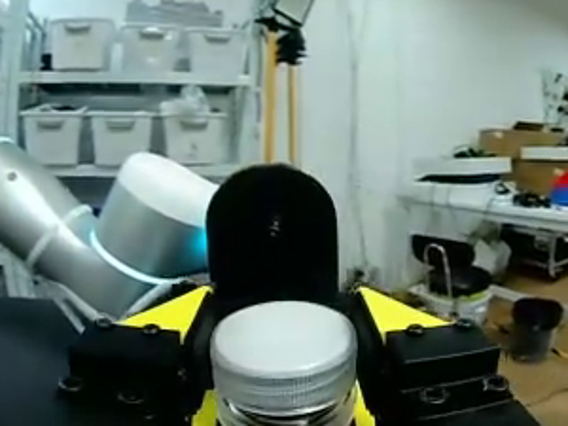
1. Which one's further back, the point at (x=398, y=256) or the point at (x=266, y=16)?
The point at (x=398, y=256).
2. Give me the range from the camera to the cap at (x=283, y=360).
Around 8.8 centimeters.
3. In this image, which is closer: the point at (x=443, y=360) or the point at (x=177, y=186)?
The point at (x=443, y=360).
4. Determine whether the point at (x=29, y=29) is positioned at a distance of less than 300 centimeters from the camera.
Yes.
